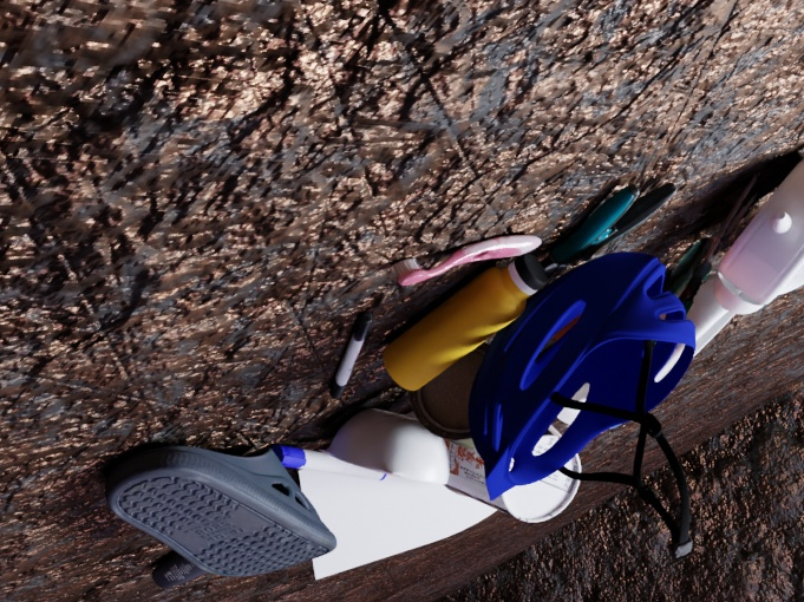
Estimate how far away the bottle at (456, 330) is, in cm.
83.0
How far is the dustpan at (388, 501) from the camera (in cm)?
116.9
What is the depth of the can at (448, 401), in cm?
95.0
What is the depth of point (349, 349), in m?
0.829
